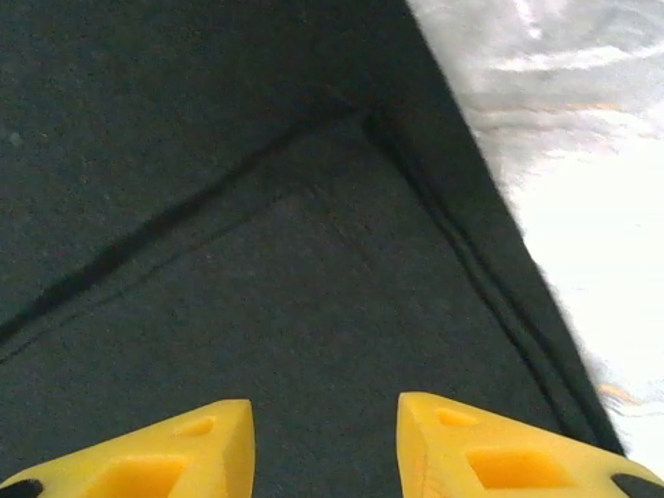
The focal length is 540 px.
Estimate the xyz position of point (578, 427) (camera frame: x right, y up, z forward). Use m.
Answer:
(0.066, -0.048, 0.148)

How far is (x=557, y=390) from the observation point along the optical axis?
14.5cm

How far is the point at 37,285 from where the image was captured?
0.162 meters

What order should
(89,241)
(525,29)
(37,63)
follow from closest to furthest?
1. (525,29)
2. (37,63)
3. (89,241)

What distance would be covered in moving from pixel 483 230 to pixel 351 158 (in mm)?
37

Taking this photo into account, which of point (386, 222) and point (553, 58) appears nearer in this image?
point (553, 58)

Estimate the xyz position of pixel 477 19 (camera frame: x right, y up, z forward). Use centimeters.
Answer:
(3.1, 4.9, 11.1)

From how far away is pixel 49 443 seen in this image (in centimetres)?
19.3

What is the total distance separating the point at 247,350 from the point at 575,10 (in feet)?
0.393

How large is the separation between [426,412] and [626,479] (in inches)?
1.09

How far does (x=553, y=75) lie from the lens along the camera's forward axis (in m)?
0.113

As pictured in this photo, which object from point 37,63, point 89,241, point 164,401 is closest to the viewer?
point 37,63

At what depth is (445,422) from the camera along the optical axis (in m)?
0.083

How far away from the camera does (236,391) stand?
166 mm

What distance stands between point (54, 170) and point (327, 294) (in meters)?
0.082

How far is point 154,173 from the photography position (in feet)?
0.453

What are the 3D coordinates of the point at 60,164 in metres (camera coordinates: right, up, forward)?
(-0.074, 0.023, 0.142)

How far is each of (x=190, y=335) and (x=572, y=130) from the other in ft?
0.382

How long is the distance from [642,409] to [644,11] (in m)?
0.101

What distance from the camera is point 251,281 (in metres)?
0.148

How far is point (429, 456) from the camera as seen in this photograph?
71 mm

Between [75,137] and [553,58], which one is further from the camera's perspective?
[75,137]

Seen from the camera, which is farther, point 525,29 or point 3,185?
point 3,185
